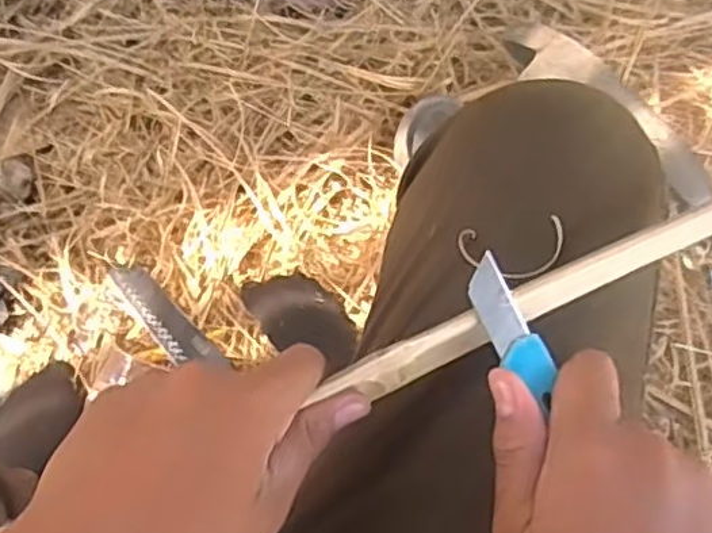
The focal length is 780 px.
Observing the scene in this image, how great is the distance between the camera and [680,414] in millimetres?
802

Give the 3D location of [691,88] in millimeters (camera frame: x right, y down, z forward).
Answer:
(405, -217, 973)

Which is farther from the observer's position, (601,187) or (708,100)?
(708,100)

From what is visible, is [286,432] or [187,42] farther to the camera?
[187,42]

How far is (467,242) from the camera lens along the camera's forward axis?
373mm

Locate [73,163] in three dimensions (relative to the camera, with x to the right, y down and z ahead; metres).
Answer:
(-0.336, -0.123, 0.903)

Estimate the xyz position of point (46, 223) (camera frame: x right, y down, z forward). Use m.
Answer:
(-0.354, -0.049, 0.869)

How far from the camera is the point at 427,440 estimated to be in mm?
365

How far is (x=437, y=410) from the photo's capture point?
36.5 centimetres

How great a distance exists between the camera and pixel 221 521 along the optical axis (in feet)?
0.941

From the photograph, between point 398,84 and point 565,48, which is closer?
point 565,48

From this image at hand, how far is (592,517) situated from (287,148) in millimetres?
642

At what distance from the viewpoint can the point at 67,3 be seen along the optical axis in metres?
0.975

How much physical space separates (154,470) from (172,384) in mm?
32

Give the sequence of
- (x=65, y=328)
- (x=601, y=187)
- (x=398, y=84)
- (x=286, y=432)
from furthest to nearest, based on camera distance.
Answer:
(x=398, y=84)
(x=65, y=328)
(x=601, y=187)
(x=286, y=432)

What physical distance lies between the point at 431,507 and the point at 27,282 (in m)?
0.603

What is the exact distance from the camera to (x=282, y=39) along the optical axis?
899mm

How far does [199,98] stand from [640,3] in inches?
21.85

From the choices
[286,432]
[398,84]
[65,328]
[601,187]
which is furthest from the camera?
[398,84]

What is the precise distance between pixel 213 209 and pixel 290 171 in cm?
9.6

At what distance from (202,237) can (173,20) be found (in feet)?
0.973

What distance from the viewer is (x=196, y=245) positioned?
0.831 meters

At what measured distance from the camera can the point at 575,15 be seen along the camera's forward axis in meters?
1.001
